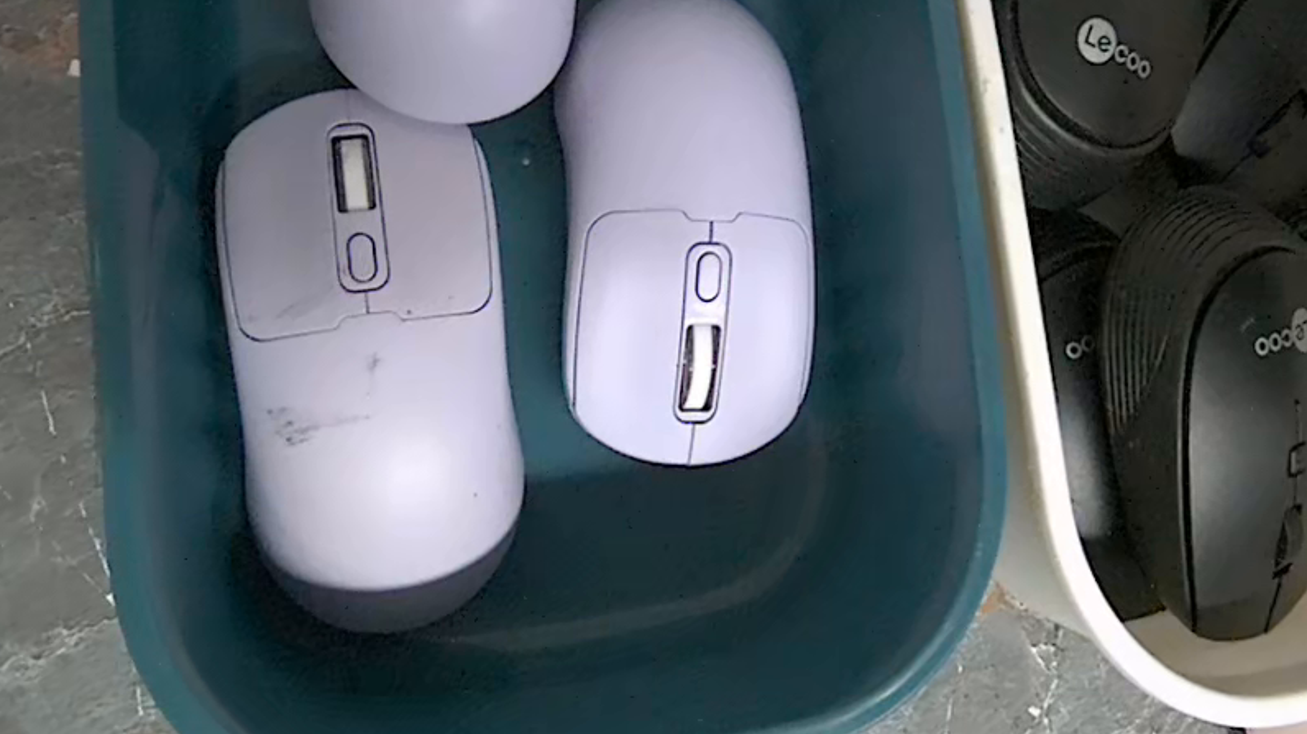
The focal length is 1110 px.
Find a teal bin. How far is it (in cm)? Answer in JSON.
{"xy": [711, 618], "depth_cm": 25.9}
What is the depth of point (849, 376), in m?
0.26
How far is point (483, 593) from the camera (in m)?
0.25
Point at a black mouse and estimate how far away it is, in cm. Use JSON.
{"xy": [1215, 296], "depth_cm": 23.6}
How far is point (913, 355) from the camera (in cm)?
23.9
